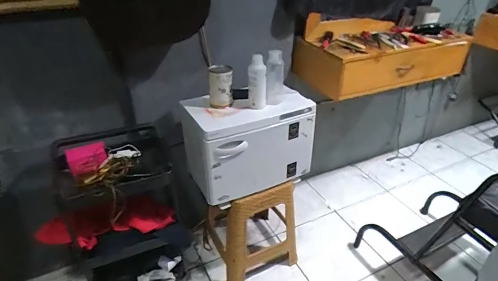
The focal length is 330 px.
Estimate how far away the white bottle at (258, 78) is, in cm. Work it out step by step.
Opposite edges: (257, 53), (257, 109)
Actual size ≈ 20.1 cm
Size in pixels = 109 − 53 = 56 px
Distance from the camera = focal length × actual size ÷ size in pixels = 330 × 20.1 ÷ 56 = 118.4 cm
